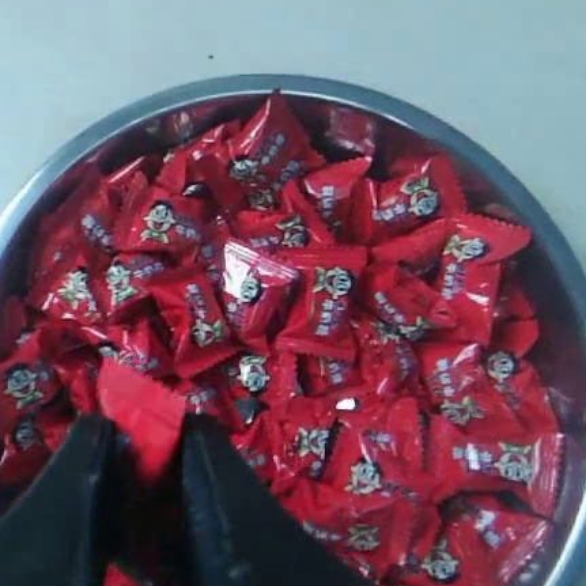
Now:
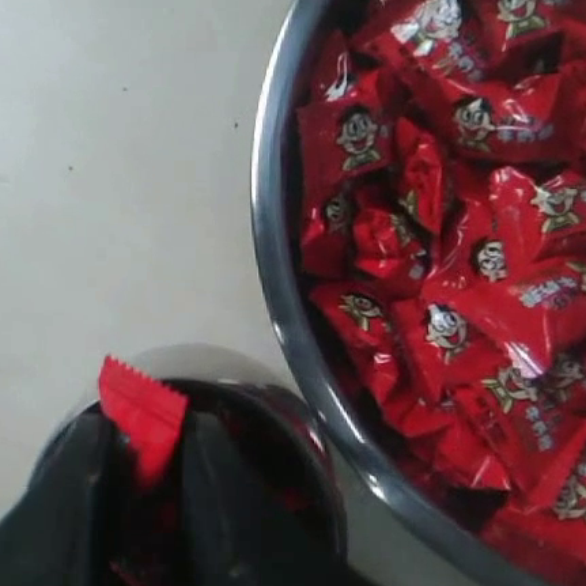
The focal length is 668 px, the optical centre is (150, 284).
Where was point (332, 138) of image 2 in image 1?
[1, 390]
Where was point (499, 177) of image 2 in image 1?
hidden
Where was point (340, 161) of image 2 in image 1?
[13, 403]
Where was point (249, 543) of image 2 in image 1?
on the gripper
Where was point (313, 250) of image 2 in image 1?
[9, 468]
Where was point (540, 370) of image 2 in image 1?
hidden
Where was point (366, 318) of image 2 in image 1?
hidden
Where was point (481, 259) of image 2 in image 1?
hidden
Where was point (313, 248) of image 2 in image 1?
[9, 466]
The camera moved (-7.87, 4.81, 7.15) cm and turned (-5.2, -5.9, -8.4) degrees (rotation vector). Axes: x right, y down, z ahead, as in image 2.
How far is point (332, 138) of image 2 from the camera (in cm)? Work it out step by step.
Same point in image 1: (1, 390)
Lens distortion: small
Corrected for the turn = (1, 390) rotated by (5.2, 5.9, 8.4) degrees = (64, 310)
Disparity in x = 64 - 332 = -268 px
Pixels from centre = 64 - 150 = -86 px
Depth = (focal length · move right - pixels from centre · move ahead) / disparity = (668 · (-7.87) - (-86) · 7.15) / (-268) = (-5257.16 - (-614.9)) / (-268) = -4642.26 / (-268) = 17.3 cm
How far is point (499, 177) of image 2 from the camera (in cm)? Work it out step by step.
Same point in image 1: hidden, so can't triangulate
Estimated depth ≈ 18.5 cm
